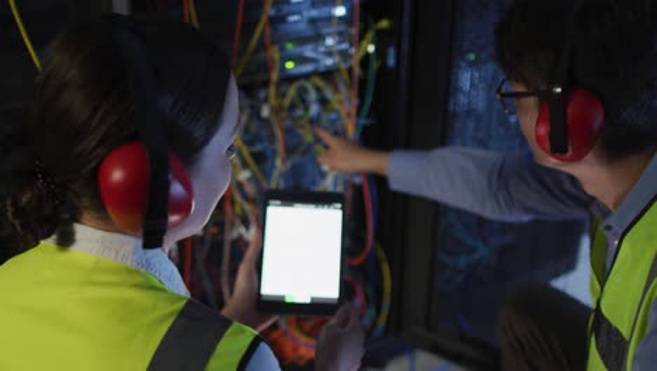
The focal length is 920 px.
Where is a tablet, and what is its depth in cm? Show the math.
Pixel: (301, 253)
Edge pixels: (298, 312), (305, 193)
Apparent size = √((305 − 298)² + (312 − 193)²) = 119 px
True size ≈ 17.3 cm
Distance = focal length × true size ÷ apparent size = 920 × 17.3 ÷ 119 = 133.7 cm
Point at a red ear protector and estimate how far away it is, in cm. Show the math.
Pixel: (145, 162)
Edge pixels: (125, 18), (153, 246)
Apparent size = √((153 − 125)² + (246 − 18)²) = 230 px
True size ≈ 22.6 cm
Distance = focal length × true size ÷ apparent size = 920 × 22.6 ÷ 230 = 90.4 cm
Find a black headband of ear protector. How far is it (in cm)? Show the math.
Pixel: (148, 131)
Edge pixels: (125, 18), (162, 246)
Apparent size = √((162 − 125)² + (246 − 18)²) = 231 px
True size ≈ 22.6 cm
Distance = focal length × true size ÷ apparent size = 920 × 22.6 ÷ 231 = 90.0 cm
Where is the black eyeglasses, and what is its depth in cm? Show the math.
Pixel: (514, 94)
Edge pixels: (497, 97), (559, 92)
Apparent size = √((559 − 497)² + (97 − 92)²) = 62 px
True size ≈ 8.5 cm
Distance = focal length × true size ÷ apparent size = 920 × 8.5 ÷ 62 = 126.1 cm
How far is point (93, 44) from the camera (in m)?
0.928
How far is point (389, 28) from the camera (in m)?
1.602
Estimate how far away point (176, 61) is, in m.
0.946
